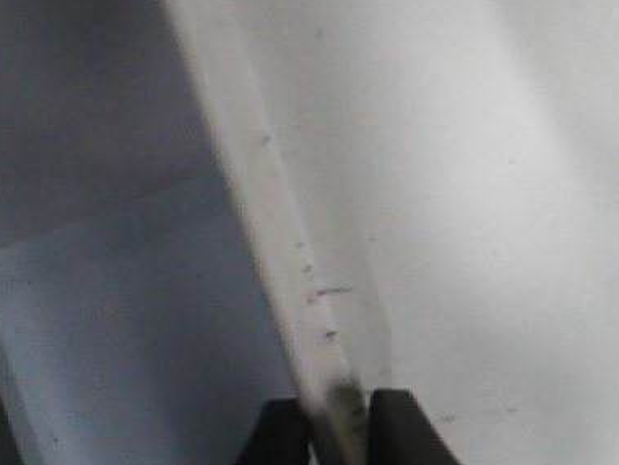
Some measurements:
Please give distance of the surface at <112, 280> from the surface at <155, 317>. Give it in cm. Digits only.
6.9

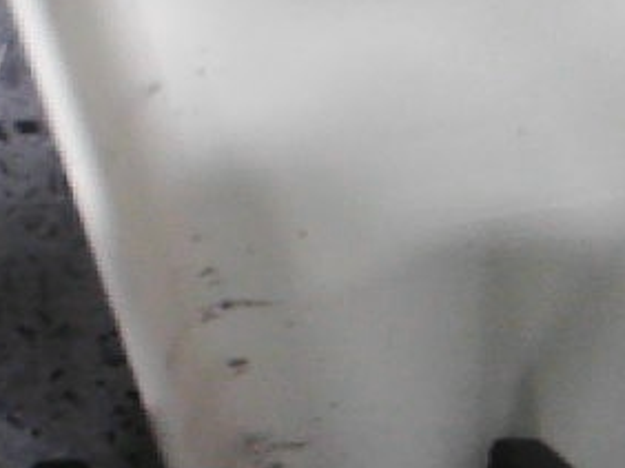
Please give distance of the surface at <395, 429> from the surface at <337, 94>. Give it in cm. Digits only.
3.9

